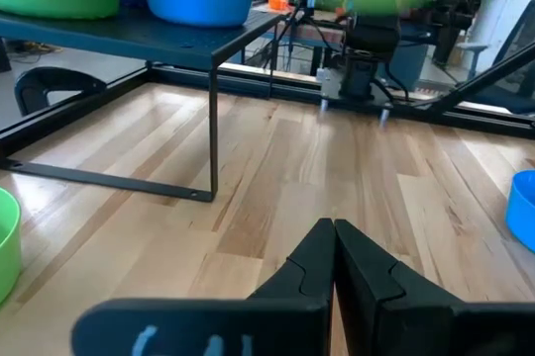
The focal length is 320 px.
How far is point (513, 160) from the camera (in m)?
0.482
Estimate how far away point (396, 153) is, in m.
0.446
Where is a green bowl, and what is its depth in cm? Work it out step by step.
Location: (5, 260)
Opposite edges: (5, 191), (5, 297)
Span in the image = 297 - 191 = 106 px
Physical span ≈ 6.6 cm
Depth = focal length · physical span / span in the image = 320 · 6.6 / 106 = 19.9 cm
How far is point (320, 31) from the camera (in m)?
1.401
